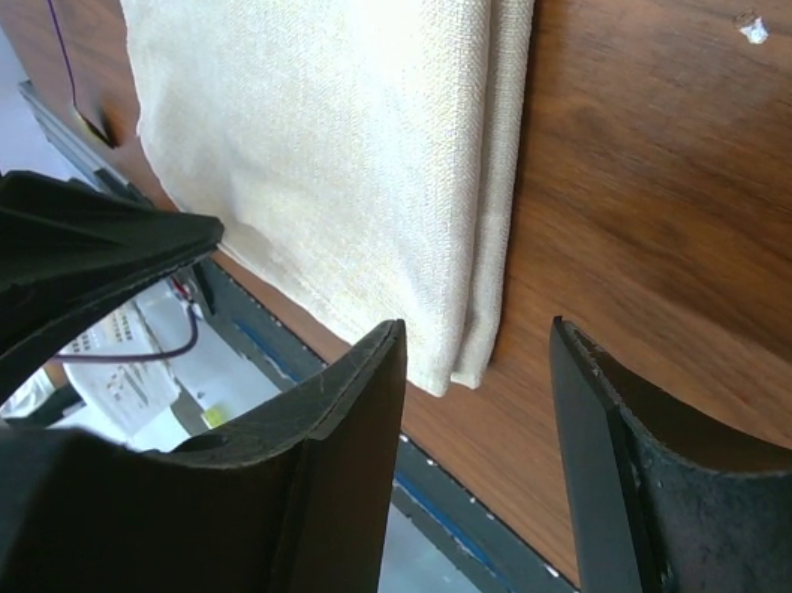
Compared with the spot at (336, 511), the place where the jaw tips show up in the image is higher.
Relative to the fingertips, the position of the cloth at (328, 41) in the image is higher.
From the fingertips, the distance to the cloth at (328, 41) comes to 4.0 inches.
